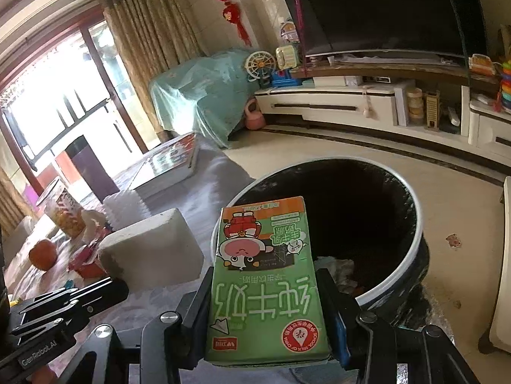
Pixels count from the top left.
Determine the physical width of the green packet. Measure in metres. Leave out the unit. 0.044
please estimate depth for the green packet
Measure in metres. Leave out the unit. 0.085
